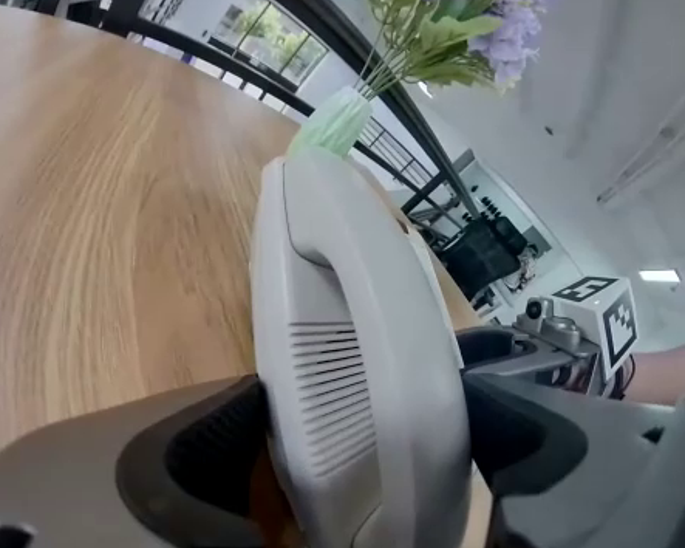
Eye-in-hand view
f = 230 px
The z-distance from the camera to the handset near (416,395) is 5.8 centimetres.
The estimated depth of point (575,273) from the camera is 346.8 centimetres.
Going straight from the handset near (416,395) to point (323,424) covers 3.2 centimetres.
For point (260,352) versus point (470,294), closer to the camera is point (260,352).
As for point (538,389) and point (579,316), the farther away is point (579,316).
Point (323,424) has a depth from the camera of 6.8 centimetres.
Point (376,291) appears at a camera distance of 6.4 centimetres.
